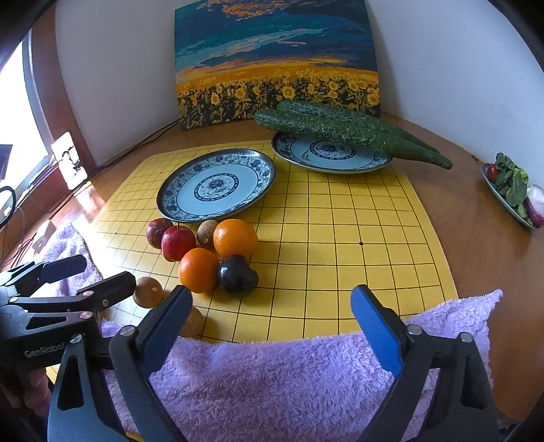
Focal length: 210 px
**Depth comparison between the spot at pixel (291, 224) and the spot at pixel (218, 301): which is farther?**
spot at pixel (291, 224)

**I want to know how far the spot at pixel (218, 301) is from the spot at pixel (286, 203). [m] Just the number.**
0.120

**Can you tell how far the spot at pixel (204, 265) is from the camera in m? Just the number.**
0.143

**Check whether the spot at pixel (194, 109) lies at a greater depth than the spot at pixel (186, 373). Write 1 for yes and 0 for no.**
1

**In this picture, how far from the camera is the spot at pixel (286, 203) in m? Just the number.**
0.216

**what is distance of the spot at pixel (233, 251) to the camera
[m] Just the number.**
0.153

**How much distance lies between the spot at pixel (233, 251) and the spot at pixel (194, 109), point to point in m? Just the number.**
0.445

